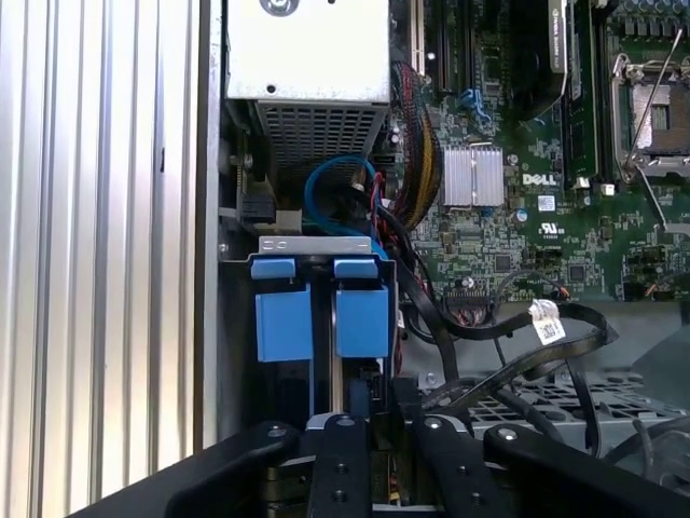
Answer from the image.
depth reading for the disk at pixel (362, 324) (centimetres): 16.7
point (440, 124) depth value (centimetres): 31.3
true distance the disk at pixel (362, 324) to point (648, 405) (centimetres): 21.0
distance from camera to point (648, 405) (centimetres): 25.8
